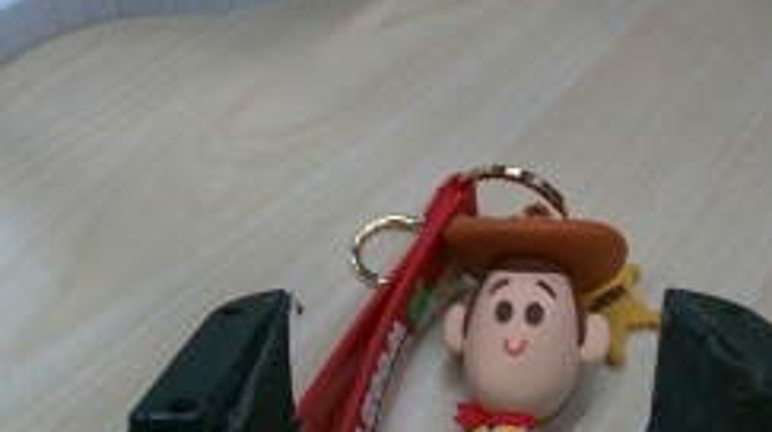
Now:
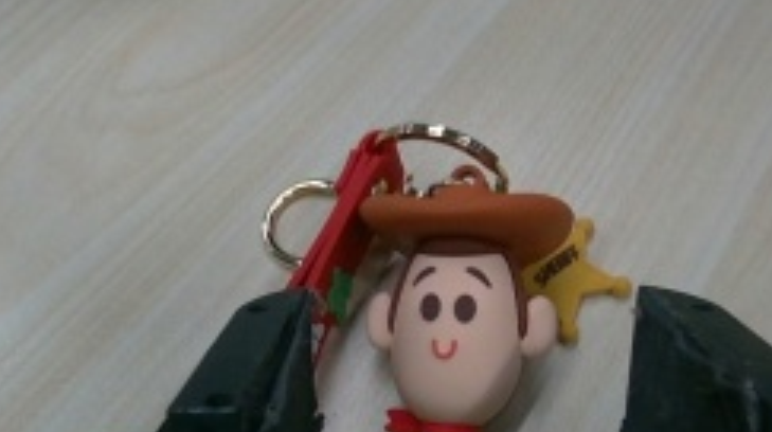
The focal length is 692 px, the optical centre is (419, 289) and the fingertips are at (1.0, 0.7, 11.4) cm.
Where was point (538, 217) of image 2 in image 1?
[598, 242]
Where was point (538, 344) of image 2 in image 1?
[594, 353]
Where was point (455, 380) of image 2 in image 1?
[522, 374]
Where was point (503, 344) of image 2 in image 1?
[565, 346]
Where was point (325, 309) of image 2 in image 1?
[407, 315]
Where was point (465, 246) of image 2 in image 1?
[535, 264]
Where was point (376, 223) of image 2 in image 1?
[458, 243]
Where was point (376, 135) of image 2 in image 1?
[459, 175]
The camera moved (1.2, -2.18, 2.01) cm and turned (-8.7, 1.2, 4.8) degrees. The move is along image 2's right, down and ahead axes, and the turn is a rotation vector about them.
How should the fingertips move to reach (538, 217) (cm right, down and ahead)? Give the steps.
Match in image 1: (598, 242)
Lens distortion: small
Without the rotation = (598, 242) rotated by (8.7, -1.2, -4.8) degrees = (578, 120)
Shift in y = 120 - 217 = -97 px
Pixels from centre = 120 - 289 = -169 px
Depth = (focal length × move down - pixels from centre × move ahead) / shift = (692 × (-2.18) - (-169) × 2.01) / (-97) = (-1508.56 - (-339.69)) / (-97) = -1168.87 / (-97) = 12.1 cm
Right of the camera = (x - centre x) × depth / focal length = (538 - 419) × 12.1 / 692 = 2.1 cm
Down from the camera = (y - centre y) × depth / focal length = (217 - 289) × 12.1 / 692 = -1.3 cm
Offset = (right, down, depth) - fingertips = (2.1, -1.3, 12.1) - (1.0, 0.7, 11.4) = (1.1, -2.0, 0.7) cm
Would the fingertips close on that exact spot? maybe
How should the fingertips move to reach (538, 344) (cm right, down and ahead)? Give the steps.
Match in image 1: (594, 353)
Lens distortion: small
Without the rotation = (594, 353) rotated by (8.7, -1.2, -4.8) degrees = (579, 234)
Shift in y = 234 - 344 = -110 px
Pixels from centre = 234 - 289 = -55 px
Depth = (focal length × move down - pixels from centre × move ahead) / shift = (692 × (-2.18) - (-55) × 2.01) / (-110) = (-1508.56 - (-110.55)) / (-110) = -1398.01 / (-110) = 12.7 cm
Right of the camera = (x - centre x) × depth / focal length = (538 - 419) × 12.7 / 692 = 2.2 cm
Down from the camera = (y - centre y) × depth / focal length = (344 - 289) × 12.7 / 692 = 1.0 cm
Offset = (right, down, depth) - fingertips = (2.2, 1.0, 12.7) - (1.0, 0.7, 11.4) = (1.2, 0.3, 1.3) cm
Would the fingertips close on that exact spot? maybe
